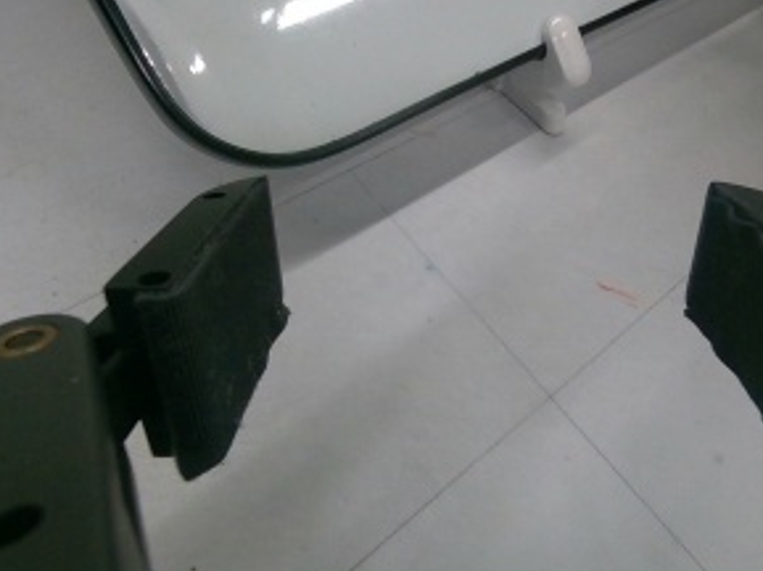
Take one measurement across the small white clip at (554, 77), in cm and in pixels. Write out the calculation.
Actual size ≈ 3.1 cm
Edges: (526, 112), (583, 42)
Size in the image = √((583 − 526)² + (112 − 42)²) = 90 px
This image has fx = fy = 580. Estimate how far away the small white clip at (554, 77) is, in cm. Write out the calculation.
Distance from the camera = focal length × actual size / size in the image = 580 × 3.1 / 90 = 20.0 cm
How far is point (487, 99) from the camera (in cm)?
21.2
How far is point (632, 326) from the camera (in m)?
0.17
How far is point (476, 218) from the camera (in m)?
0.18
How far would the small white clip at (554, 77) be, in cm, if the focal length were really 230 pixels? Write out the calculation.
Distance from the camera = focal length × actual size / size in the image = 230 × 3.1 / 90 = 7.9 cm
